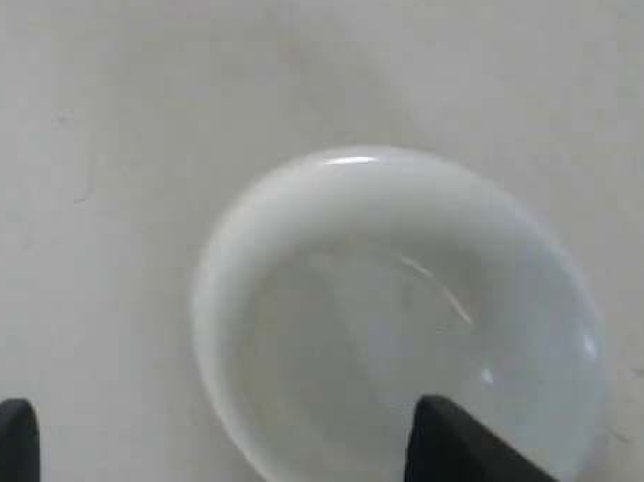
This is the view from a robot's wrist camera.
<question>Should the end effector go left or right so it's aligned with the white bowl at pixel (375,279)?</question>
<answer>right</answer>
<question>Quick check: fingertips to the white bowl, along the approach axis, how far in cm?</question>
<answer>roughly 15.8 cm</answer>
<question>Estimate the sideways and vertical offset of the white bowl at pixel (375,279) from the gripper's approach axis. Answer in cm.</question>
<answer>right by 6.1 cm, then down by 3.2 cm</answer>
